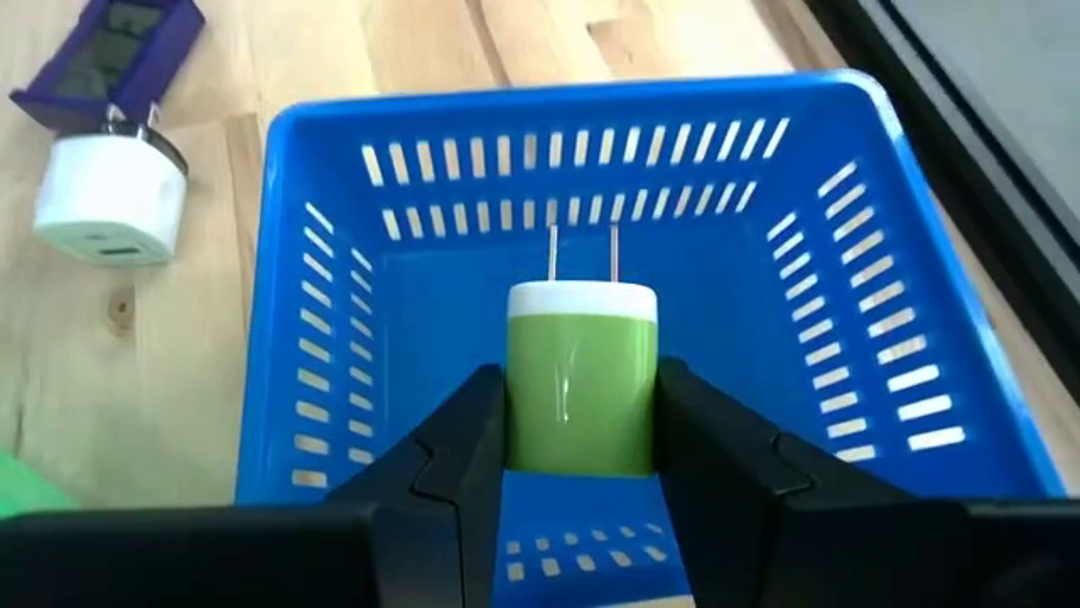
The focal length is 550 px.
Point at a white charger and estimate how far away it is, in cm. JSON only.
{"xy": [113, 184], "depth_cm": 15.5}
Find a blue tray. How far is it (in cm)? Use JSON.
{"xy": [751, 176], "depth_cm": 16.7}
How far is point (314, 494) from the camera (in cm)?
11.6
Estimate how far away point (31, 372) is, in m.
0.162
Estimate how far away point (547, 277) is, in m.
0.175
